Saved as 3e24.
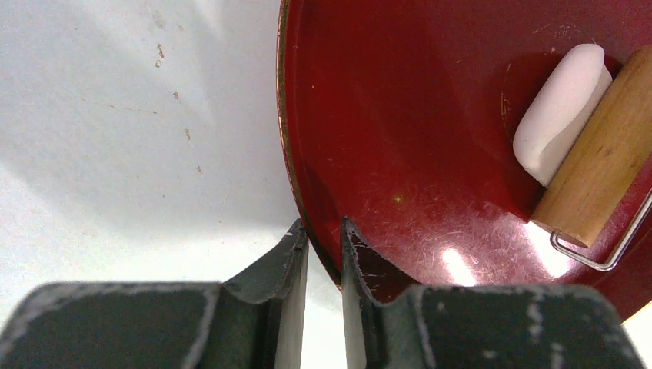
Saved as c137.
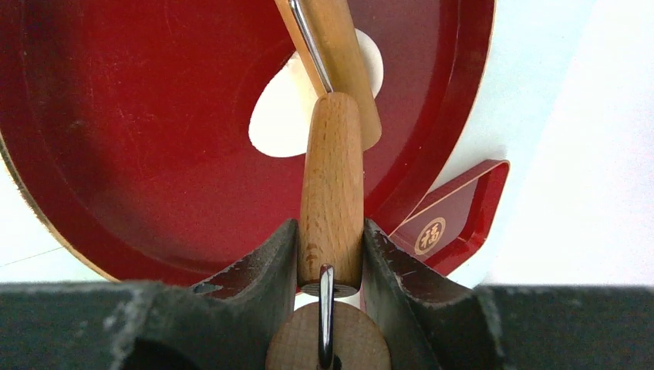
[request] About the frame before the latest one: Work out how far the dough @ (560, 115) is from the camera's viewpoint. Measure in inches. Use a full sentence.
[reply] From where the picture was taken, the dough @ (560, 115) is about 6.3 in away.
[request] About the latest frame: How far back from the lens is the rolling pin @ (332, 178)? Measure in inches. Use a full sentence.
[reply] By my estimate, the rolling pin @ (332, 178) is 5.2 in from the camera.
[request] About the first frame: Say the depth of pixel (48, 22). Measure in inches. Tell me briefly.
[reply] The picture puts pixel (48, 22) at a depth of 4.3 in.
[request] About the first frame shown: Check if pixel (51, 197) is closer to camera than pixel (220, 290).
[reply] No.
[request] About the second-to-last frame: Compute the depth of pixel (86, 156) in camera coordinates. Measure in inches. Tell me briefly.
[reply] Measured from the camera, pixel (86, 156) is 4.8 in away.
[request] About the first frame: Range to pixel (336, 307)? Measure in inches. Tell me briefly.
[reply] In camera coordinates, pixel (336, 307) has a depth of 6.8 in.
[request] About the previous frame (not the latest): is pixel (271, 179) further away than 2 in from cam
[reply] Yes.
